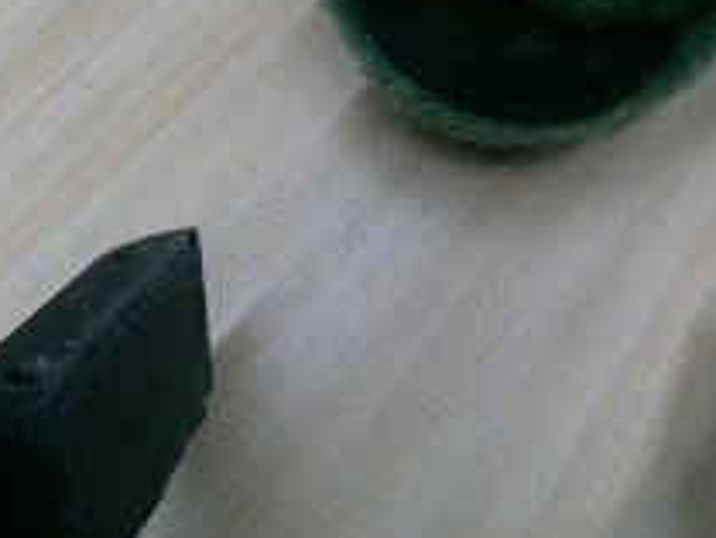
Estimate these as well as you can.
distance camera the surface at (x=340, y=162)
~4.7 in.
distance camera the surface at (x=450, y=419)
~4.0 in.
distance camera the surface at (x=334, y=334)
~4.3 in.
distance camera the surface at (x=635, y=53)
~4.0 in.
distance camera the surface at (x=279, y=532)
~3.9 in.
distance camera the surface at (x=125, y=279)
~3.0 in.
